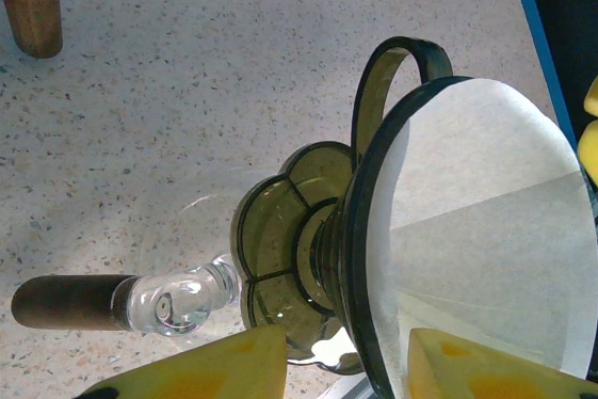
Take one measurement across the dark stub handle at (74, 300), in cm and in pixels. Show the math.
True size ≈ 1.9 cm
Opposite edges: (74, 275), (74, 329)
Size in pixels = 329 - 275 = 54 px
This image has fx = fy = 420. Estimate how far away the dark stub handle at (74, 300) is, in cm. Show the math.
Distance from the camera = focal length * true size / size in pixels = 420 * 1.9 / 54 = 14.8 cm
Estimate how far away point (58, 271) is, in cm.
20.8
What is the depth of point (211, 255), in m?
0.257
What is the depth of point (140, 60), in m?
0.245
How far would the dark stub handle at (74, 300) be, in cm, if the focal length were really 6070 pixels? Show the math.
Distance from the camera = focal length * true size / size in pixels = 6070 * 1.9 / 54 = 213.6 cm
